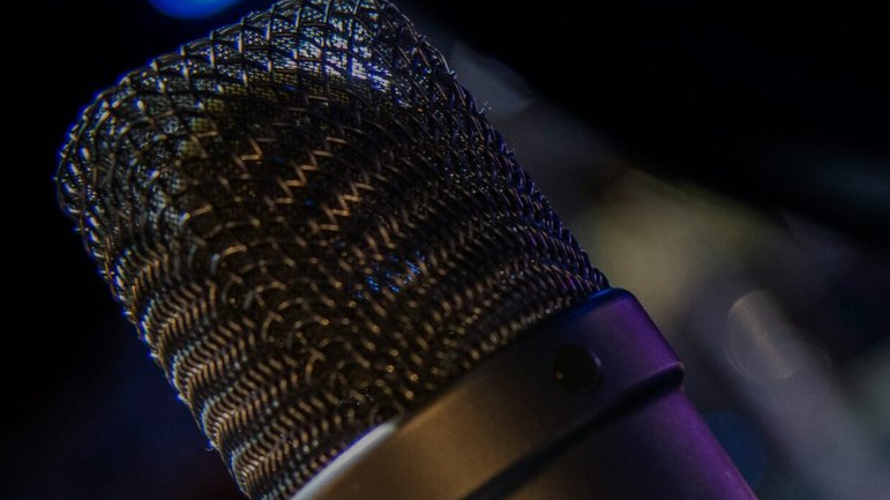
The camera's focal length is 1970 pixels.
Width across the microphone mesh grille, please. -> roughly 58 mm
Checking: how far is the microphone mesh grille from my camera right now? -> roughly 255 mm
